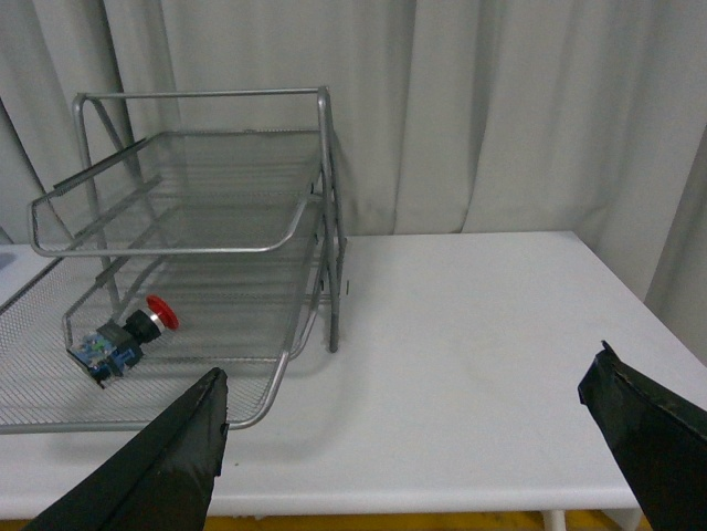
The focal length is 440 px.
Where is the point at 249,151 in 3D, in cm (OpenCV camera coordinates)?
(-15.3, -17.5, 64.2)

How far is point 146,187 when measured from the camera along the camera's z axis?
0.612 metres

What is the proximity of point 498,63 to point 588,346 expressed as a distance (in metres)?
0.374

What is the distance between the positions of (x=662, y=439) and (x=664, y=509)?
13mm

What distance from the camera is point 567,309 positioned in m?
0.556

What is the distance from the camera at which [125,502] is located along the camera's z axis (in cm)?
6.3

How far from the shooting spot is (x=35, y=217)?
0.399 metres

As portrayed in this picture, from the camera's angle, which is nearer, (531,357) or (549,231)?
(531,357)

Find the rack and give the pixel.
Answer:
(189, 245)

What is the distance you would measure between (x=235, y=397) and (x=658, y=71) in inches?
25.40

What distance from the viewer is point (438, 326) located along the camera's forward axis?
0.534 meters

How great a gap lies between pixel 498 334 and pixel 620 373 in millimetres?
448

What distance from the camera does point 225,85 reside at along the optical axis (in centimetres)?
59.7

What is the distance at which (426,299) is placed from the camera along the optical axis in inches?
22.86

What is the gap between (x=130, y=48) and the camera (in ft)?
1.831

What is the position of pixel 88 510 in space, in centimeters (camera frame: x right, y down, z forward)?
(-3.8, 3.4, 6.2)

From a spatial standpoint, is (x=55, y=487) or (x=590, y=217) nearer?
(x=55, y=487)

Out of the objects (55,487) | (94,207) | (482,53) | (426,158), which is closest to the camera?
(55,487)
